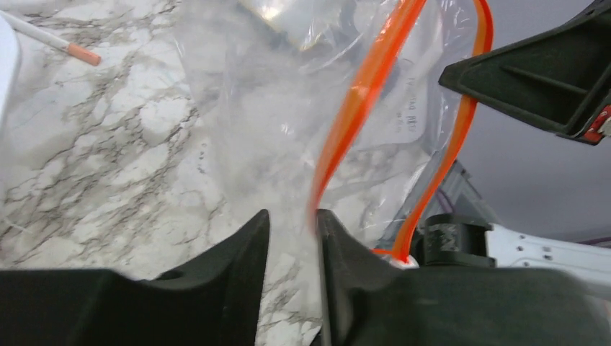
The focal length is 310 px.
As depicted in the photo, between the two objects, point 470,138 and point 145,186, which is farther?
point 470,138

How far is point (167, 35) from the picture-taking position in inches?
17.15

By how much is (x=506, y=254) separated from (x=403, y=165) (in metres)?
0.259

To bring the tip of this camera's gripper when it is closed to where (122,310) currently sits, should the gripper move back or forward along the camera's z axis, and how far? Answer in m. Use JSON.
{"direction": "back", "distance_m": 0.114}

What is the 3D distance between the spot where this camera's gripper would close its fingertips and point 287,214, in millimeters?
280

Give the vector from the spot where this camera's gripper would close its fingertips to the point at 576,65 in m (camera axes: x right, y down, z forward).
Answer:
(0.162, -0.083, 0.029)

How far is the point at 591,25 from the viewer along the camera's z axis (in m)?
0.172

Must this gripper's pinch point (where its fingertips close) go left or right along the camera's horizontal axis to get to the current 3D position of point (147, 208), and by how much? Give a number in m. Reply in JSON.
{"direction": "left", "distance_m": 0.170}

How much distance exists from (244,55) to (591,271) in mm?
535

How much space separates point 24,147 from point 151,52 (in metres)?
0.189

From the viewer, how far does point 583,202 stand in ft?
1.890

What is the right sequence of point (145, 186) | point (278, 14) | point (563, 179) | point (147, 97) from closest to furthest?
point (145, 186), point (147, 97), point (278, 14), point (563, 179)

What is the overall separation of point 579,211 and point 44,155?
0.836 meters

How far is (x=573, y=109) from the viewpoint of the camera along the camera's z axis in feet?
0.587

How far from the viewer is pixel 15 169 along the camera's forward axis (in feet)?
0.968

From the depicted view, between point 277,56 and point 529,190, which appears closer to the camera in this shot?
point 277,56

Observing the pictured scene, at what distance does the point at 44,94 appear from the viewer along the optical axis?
33.1cm

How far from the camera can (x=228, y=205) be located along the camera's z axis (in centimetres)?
39.0

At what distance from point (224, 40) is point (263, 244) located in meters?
0.451

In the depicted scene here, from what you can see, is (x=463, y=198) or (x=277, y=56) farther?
(x=463, y=198)

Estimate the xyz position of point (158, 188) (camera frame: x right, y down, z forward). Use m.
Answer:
(-0.171, 0.013, 0.355)

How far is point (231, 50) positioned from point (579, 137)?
0.448 meters

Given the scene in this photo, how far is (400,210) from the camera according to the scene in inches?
21.30

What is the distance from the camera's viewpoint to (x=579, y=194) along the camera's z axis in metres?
0.572

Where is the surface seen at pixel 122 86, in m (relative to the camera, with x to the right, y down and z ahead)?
(-0.226, -0.110, 0.376)

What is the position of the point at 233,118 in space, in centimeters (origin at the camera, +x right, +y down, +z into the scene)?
(-10.6, -8.2, 44.0)

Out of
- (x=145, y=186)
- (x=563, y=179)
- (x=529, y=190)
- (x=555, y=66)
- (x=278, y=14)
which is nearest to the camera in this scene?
(x=555, y=66)
